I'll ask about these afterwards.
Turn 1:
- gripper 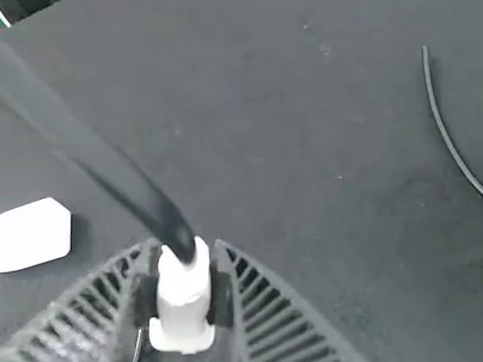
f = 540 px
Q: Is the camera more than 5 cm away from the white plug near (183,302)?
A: Yes.
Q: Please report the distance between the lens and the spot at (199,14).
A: 35.9 cm.
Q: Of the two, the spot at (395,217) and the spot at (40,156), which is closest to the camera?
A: The spot at (395,217).
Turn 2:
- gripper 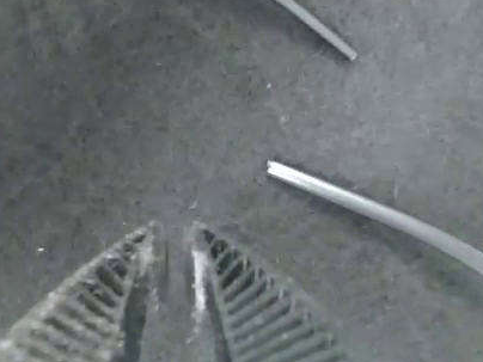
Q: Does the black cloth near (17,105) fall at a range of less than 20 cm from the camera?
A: Yes.
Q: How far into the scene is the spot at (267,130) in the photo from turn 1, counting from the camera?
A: 30.0 cm.
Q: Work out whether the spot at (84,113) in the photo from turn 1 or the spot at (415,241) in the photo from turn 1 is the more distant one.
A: The spot at (84,113) in the photo from turn 1.
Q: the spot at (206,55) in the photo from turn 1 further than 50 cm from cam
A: No.
